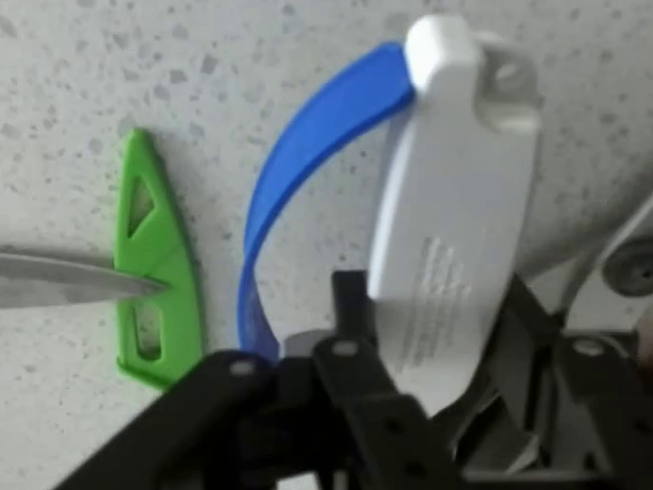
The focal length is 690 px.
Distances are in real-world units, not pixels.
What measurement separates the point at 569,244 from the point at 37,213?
0.480 ft

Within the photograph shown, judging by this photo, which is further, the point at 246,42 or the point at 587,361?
the point at 246,42

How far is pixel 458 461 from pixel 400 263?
0.385 feet

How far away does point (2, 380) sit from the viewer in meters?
0.239

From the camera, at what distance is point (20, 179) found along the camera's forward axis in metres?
0.179

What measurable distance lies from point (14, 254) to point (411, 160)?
4.97 inches

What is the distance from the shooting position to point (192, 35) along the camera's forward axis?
5.97 inches

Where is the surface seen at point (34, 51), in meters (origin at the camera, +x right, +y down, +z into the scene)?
(-0.066, -0.044, 0.154)

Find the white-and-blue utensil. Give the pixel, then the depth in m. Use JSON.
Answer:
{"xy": [460, 179], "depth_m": 0.135}

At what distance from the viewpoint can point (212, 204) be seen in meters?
0.184

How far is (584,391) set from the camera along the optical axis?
11.1cm

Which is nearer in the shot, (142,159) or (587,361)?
(587,361)

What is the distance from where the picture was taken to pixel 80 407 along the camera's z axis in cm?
25.0

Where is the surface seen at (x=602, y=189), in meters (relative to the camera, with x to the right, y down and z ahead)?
(0.070, -0.014, 0.180)

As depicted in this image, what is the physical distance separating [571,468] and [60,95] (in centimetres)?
13.4

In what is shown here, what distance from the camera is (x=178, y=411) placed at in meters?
0.106

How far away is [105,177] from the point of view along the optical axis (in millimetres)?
178

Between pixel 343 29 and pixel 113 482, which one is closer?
pixel 113 482
